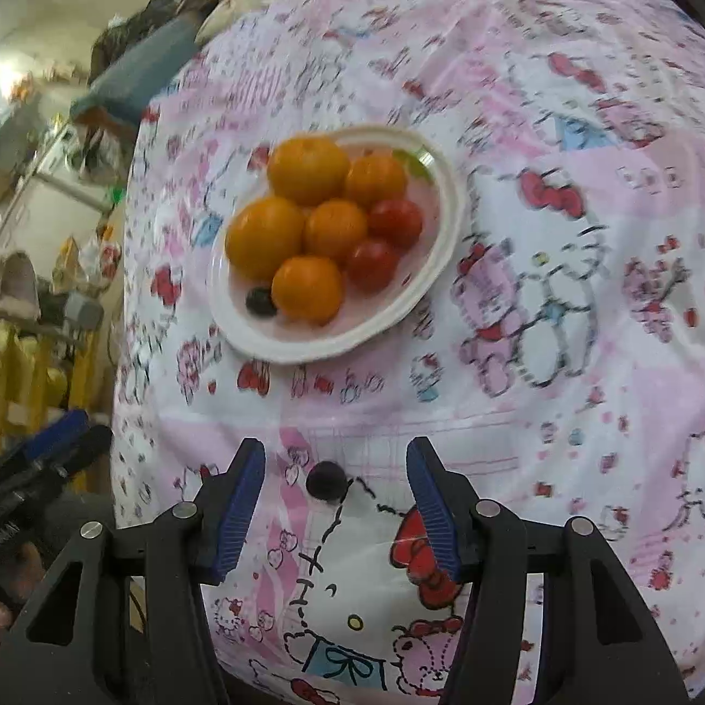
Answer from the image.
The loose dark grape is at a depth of 18 centimetres.
